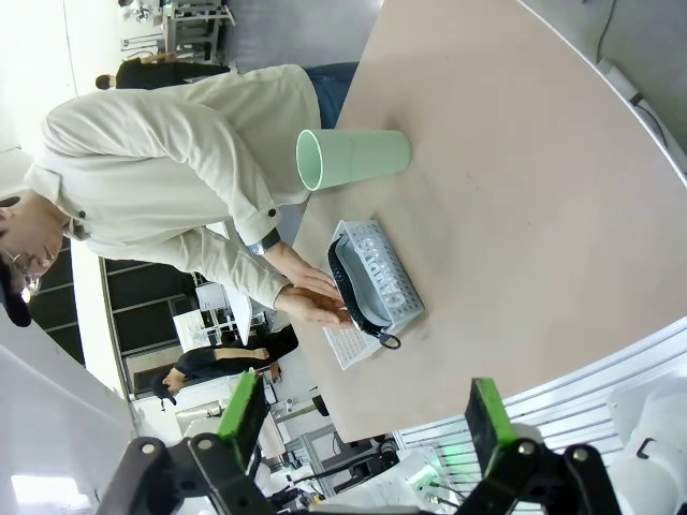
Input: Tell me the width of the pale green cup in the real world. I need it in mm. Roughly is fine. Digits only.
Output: 66
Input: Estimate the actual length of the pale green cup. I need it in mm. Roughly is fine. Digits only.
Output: 159
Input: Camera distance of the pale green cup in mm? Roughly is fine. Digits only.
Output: 470
